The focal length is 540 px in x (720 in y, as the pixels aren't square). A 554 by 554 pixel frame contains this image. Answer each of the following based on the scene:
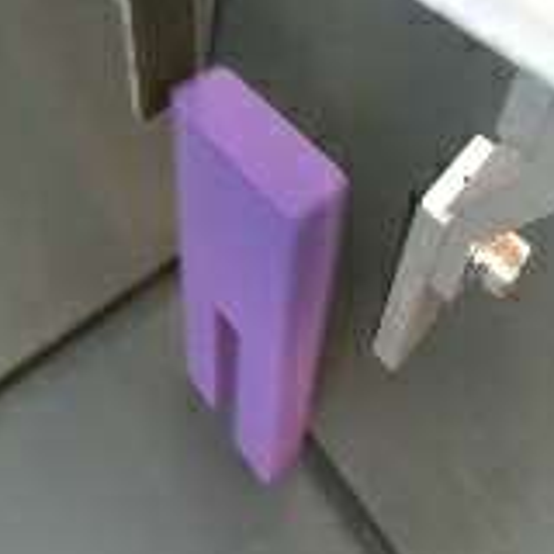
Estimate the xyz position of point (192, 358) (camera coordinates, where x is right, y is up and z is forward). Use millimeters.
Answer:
(-34, -24, 213)

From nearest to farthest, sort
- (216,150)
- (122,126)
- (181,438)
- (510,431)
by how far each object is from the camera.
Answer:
(216,150)
(510,431)
(181,438)
(122,126)

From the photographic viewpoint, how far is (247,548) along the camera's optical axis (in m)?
0.190

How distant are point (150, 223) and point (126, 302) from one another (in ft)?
0.098

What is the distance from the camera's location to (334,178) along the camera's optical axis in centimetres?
14.0

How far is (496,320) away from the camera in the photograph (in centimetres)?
17.9

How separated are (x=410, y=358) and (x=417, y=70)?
7.9 cm

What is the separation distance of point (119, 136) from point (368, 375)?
0.130 metres

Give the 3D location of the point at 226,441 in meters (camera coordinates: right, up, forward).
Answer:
(-0.020, -0.049, 0.212)

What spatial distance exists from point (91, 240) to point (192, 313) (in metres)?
0.062

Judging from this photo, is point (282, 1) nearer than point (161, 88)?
No

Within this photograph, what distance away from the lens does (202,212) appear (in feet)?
0.533

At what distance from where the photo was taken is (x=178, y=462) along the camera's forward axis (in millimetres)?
205

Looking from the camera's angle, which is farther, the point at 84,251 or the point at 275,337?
the point at 84,251

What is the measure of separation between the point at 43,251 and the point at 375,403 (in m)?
0.139

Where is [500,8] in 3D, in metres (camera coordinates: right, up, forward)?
(0.028, 0.025, 0.071)

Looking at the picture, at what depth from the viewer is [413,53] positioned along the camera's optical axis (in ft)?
0.679

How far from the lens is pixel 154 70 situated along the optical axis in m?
0.160

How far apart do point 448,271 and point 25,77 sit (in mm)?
177

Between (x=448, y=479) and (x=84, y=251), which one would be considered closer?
(x=448, y=479)

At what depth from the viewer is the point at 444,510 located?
0.177m

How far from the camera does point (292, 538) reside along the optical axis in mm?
193

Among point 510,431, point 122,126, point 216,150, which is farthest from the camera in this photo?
point 122,126
